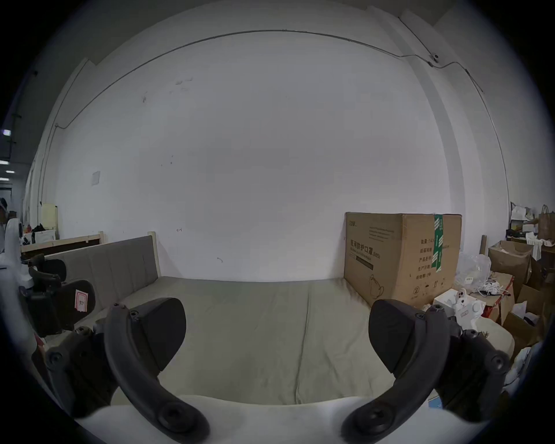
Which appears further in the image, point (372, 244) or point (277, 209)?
point (277, 209)

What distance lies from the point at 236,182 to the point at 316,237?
68.6cm

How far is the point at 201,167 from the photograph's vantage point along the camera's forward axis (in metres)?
1.105

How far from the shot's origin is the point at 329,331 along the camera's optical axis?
1.850 ft

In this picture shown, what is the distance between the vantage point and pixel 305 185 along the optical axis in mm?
1107

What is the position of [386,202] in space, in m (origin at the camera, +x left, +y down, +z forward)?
(-0.851, -0.156, 1.101)

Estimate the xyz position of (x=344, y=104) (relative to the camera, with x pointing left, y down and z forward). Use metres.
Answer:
(-0.550, -0.975, 1.053)

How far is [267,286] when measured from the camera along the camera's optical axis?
105.6cm

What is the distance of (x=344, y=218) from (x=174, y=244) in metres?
1.318

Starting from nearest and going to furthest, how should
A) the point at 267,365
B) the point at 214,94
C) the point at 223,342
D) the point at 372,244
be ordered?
1. the point at 267,365
2. the point at 223,342
3. the point at 372,244
4. the point at 214,94

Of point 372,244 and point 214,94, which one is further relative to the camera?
point 214,94

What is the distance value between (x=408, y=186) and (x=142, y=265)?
219.6 centimetres

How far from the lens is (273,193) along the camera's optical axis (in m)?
1.113

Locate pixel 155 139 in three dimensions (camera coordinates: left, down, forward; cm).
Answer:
(111.0, -75.4, 108.8)

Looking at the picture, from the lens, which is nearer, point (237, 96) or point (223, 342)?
point (223, 342)

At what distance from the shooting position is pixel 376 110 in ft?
3.425

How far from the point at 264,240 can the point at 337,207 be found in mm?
563

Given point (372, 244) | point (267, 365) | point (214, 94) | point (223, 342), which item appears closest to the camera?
point (267, 365)

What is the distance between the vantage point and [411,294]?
54.3cm

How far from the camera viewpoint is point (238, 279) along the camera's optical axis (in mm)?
1149

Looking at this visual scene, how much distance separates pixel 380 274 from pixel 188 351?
0.896 m

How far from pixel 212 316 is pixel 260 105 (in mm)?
1441

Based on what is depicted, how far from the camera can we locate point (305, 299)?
2.853 ft
